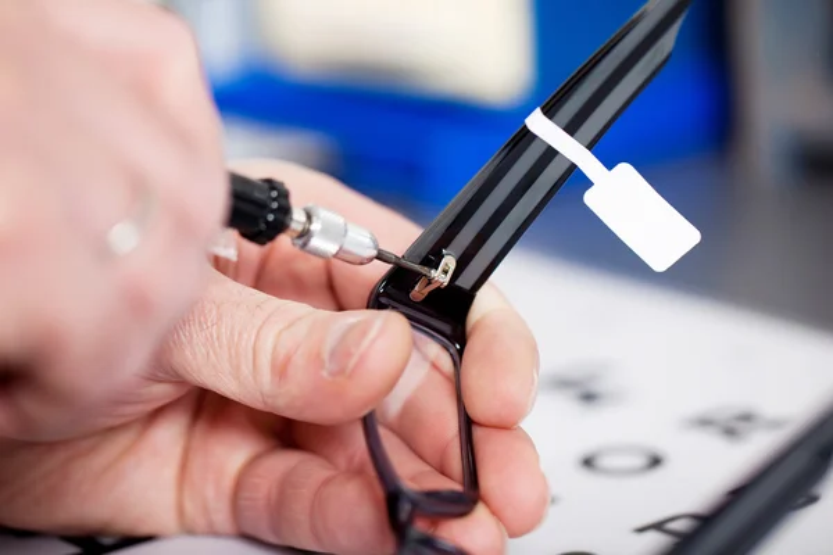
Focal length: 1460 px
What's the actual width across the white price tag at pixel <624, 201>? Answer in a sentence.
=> To fit around the white price tag at pixel <624, 201>, the fingers should spread 0.5 inches.
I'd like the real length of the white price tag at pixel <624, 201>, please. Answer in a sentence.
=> The real-world length of the white price tag at pixel <624, 201> comes to approximately 1.7 inches.
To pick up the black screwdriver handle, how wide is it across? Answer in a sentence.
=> Side to side, the width of the black screwdriver handle is about 0.5 inches.
